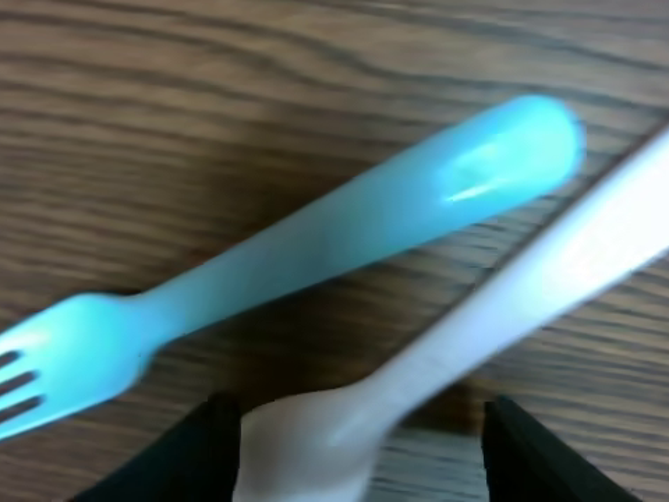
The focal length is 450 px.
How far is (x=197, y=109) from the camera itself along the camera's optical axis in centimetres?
10.8

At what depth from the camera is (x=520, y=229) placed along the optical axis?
0.101 metres

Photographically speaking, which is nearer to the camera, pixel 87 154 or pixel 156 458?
pixel 156 458

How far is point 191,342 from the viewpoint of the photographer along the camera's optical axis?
112 mm

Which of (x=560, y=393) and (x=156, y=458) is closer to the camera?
(x=156, y=458)

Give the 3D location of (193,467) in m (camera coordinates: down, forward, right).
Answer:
(0.034, 0.072, -0.022)

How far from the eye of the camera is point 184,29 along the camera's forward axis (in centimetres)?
10.7

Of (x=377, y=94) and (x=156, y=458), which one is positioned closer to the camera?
(x=156, y=458)

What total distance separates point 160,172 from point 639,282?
0.114 meters

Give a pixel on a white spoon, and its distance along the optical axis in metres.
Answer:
(587, 239), 0.094 metres

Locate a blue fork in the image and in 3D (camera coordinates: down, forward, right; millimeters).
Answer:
[335, 239], at (-3, 99, 0)

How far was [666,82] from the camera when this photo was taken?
95mm

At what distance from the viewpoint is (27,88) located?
112 mm

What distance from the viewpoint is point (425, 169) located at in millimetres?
95

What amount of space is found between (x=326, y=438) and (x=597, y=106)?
9.7 centimetres

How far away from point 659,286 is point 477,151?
54 millimetres

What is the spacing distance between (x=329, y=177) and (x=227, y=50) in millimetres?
37

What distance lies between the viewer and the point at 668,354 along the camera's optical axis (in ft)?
0.325

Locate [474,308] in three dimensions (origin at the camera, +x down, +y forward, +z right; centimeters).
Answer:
(1.3, 10.1, 3.2)
